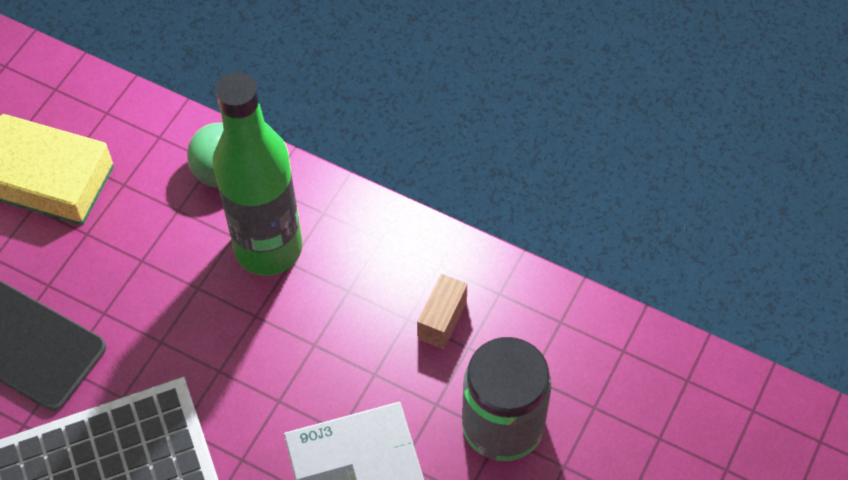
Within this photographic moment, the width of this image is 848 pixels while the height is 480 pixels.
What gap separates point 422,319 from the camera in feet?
3.862

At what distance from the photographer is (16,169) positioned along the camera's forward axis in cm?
124.8

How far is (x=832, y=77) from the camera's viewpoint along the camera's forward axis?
7.599ft

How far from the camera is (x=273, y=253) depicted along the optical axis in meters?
1.206

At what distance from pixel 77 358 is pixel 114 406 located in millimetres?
59

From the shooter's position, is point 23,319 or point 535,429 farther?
point 23,319

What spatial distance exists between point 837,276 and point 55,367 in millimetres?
1321

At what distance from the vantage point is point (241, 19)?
2386mm

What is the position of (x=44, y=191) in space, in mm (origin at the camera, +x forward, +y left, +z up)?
(1237, 327, 42)

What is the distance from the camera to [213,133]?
124.3 centimetres

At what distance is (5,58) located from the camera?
135.6 cm

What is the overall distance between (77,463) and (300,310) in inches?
8.75

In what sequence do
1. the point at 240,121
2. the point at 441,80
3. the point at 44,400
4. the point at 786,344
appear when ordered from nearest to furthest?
1. the point at 240,121
2. the point at 44,400
3. the point at 786,344
4. the point at 441,80

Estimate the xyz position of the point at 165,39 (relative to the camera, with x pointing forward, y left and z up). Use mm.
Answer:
(2366, 426, 330)

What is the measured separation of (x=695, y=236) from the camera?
2.170 metres

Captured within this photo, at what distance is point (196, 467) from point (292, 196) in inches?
9.04

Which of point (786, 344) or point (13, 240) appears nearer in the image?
point (13, 240)

